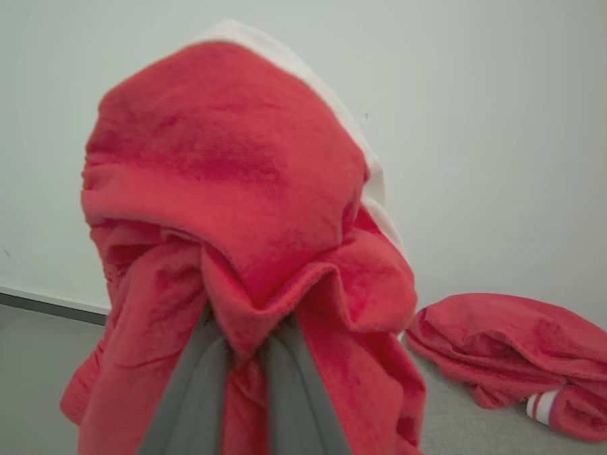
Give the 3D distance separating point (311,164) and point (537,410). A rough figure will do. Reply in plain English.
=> 14 in
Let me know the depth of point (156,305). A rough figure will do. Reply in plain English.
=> 3 in.
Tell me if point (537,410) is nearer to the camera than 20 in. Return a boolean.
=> true
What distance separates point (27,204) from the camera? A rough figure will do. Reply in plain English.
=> The camera is 29 in from point (27,204).
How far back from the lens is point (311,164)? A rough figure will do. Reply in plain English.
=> Depth: 3 in.
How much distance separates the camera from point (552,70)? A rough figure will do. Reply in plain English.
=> I'd estimate 23 in.
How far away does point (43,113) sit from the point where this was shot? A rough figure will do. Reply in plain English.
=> The camera is 26 in from point (43,113).
